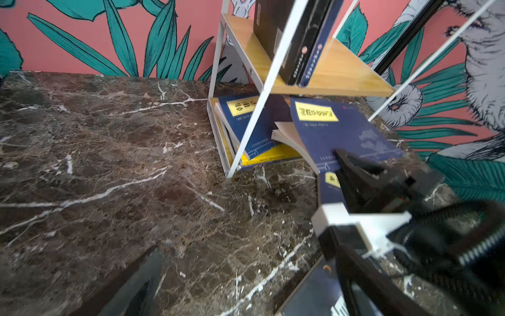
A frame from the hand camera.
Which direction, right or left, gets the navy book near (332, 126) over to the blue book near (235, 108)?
left
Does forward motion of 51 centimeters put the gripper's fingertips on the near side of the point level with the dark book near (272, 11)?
No
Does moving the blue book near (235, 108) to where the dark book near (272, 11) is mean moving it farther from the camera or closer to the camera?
closer
